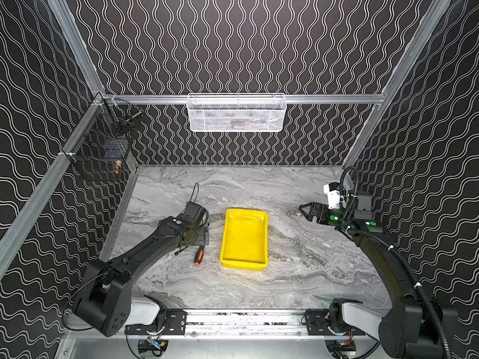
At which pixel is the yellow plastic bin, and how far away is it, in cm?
(244, 244), 93.2 cm
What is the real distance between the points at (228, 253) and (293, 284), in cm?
27.1
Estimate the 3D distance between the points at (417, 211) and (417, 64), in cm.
52.9
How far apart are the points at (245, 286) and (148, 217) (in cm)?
52.7
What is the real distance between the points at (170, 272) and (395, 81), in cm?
115.5
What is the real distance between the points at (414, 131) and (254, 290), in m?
0.822
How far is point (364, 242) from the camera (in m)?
0.566
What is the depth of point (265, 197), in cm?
110.8
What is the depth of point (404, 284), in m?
0.444
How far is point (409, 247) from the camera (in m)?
0.821
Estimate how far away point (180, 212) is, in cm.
104.4
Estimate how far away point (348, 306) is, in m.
0.638
